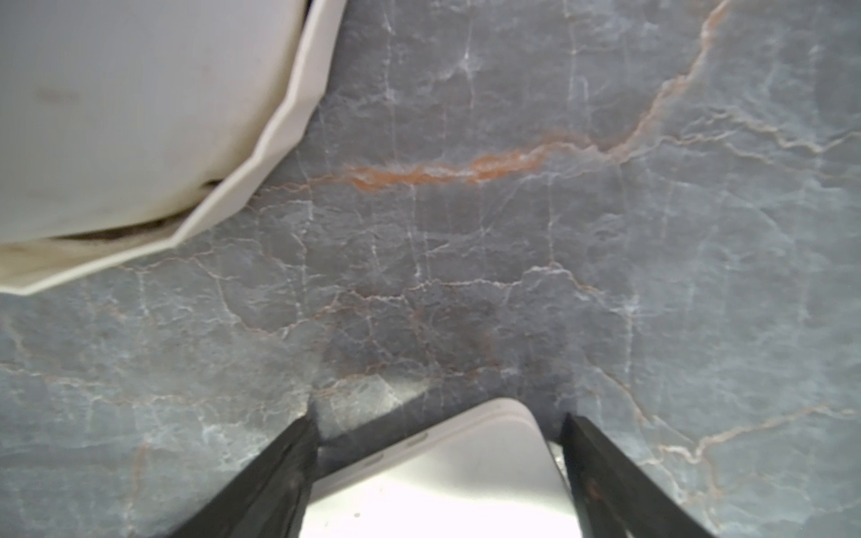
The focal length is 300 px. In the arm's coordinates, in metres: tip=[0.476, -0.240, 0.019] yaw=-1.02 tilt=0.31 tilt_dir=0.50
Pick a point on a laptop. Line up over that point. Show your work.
Laptop: pixel (432, 494)
Where the gripper would land: (434, 436)
Gap right in the image ≈ -0.002 m
Gap up in the image ≈ -0.008 m
Image right, in the arm's axes = (cos(yaw), sin(yaw)) = (cos(-1.02), sin(-1.02)) = (0.523, -0.852)
Image up, in the arm's axes = (-sin(yaw), cos(yaw)) = (0.852, 0.523)
Move = gap right × image right + gap up × image up = -0.002 × (0.523, -0.852) + (-0.008) × (0.852, 0.523) = (-0.008, -0.002) m
New position = tip + move = (0.476, -0.240) + (-0.008, -0.002) = (0.468, -0.242) m
Length of the move = √((-0.008)² + (-0.002)²) = 0.008 m
Already lined up (within 0.02 m)? 0.008 < 0.02, so yes
